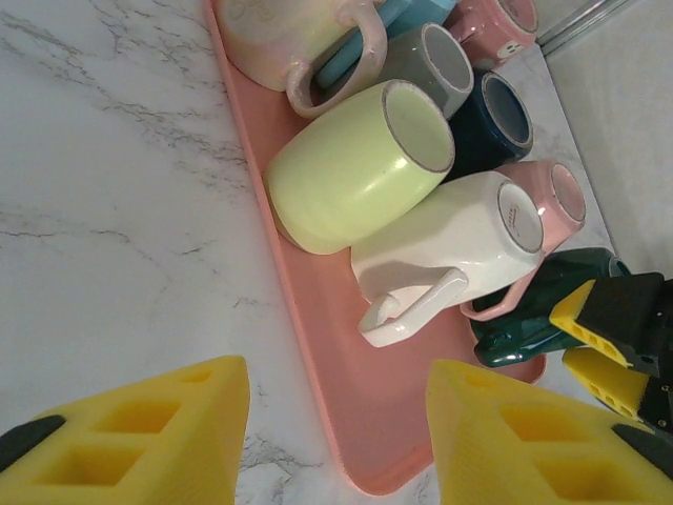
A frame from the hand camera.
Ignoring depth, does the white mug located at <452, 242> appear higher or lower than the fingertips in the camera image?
Higher
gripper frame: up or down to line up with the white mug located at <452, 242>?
Down
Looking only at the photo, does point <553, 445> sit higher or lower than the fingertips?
Lower
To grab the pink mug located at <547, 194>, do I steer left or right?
Right
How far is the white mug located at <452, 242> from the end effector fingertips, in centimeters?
About 15.4 cm
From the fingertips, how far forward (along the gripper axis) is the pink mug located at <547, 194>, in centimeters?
About 19.4 cm
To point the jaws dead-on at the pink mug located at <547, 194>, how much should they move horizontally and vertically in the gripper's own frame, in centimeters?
13.9 cm to the right; 3.1 cm down
